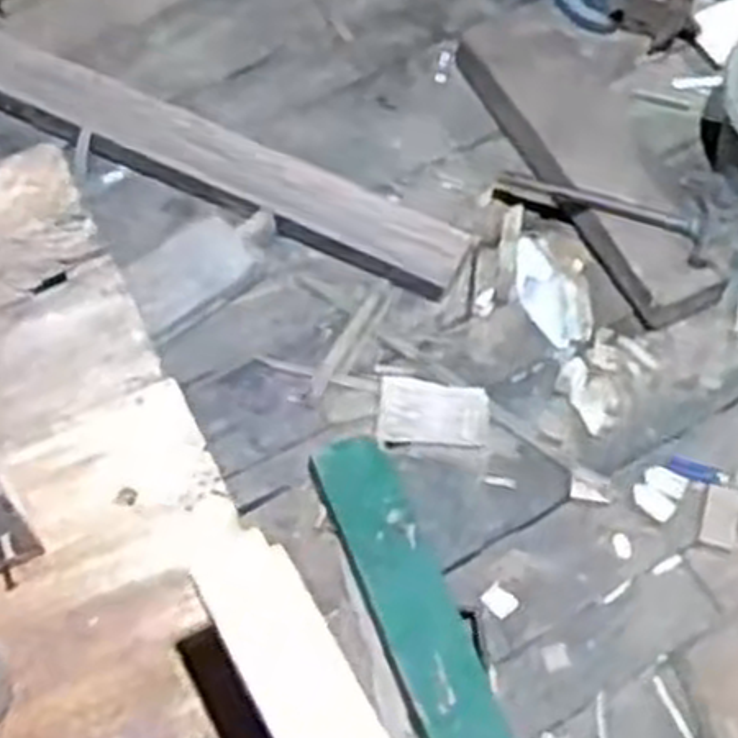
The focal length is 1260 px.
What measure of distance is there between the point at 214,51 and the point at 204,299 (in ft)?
1.942

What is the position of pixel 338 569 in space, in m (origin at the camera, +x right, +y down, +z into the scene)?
(-0.045, 0.301, 1.863)

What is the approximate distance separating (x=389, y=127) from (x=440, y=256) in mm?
335

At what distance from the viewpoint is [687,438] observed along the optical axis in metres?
2.044

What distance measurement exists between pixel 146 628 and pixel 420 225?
1496 mm

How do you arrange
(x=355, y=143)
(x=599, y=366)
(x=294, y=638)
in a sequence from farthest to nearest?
(x=355, y=143)
(x=599, y=366)
(x=294, y=638)

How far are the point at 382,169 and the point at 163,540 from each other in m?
1.567

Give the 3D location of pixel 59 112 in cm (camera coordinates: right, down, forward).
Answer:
(-55.3, -45.6, 228.4)

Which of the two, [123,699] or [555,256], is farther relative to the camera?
[555,256]

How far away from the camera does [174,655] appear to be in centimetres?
78.8

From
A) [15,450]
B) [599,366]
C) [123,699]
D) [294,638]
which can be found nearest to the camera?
[294,638]

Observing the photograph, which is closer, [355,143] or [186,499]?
[186,499]

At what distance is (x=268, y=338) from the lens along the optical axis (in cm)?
207.9

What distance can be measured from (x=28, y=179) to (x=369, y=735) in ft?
1.785

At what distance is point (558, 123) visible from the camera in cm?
224.2

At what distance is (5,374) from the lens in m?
0.894

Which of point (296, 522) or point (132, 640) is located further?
point (296, 522)

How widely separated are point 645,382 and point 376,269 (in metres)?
0.494

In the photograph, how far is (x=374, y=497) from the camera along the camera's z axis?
1933 mm

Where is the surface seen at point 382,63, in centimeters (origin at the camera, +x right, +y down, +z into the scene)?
(2.6, -57.8, 244.6)

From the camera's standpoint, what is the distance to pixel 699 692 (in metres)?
1.757

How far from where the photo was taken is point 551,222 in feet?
7.364

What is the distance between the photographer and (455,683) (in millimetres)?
1779
